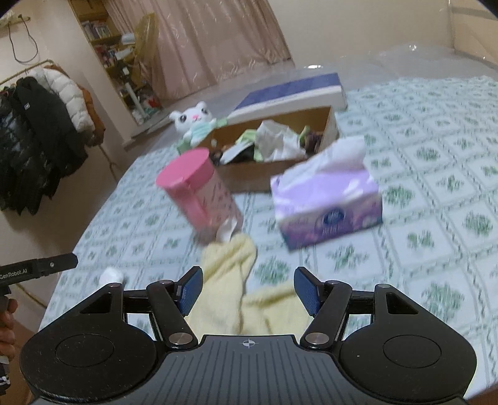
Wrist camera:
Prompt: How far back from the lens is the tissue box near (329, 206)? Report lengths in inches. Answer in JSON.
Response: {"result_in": 10.3}

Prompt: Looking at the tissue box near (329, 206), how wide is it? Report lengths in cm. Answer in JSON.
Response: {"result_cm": 8.4}

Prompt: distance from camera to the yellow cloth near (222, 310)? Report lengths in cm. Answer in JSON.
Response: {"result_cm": 23.7}

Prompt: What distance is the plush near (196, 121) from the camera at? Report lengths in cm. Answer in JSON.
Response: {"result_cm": 65.3}

